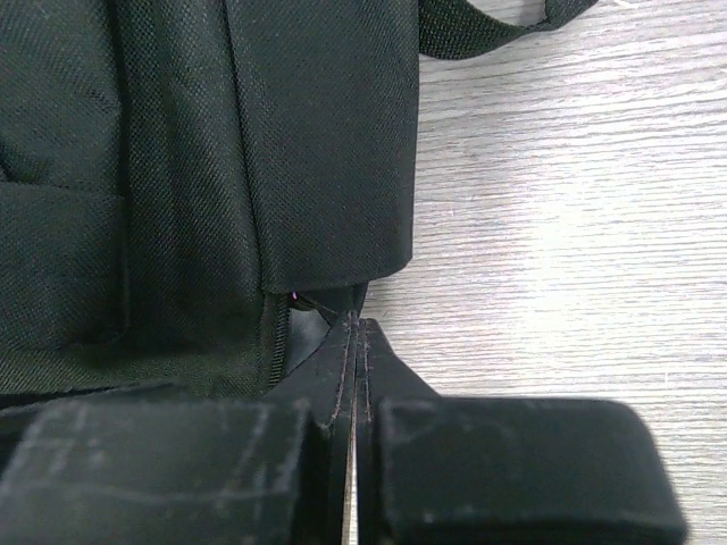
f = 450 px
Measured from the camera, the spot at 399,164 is 14.1 centimeters away.
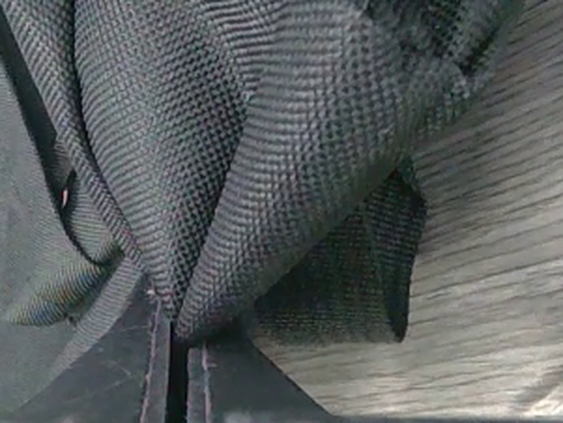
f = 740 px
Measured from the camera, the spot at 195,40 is 10.5 centimeters away.
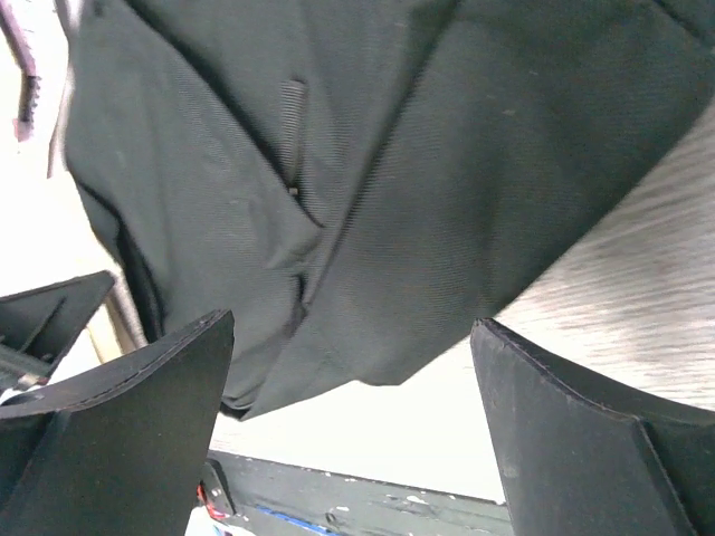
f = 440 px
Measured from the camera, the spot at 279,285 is 24.4 centimeters away.
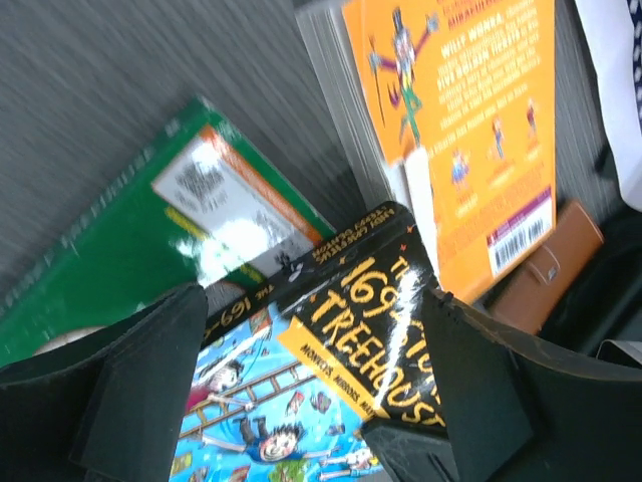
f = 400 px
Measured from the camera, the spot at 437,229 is 20.9 centimeters away.
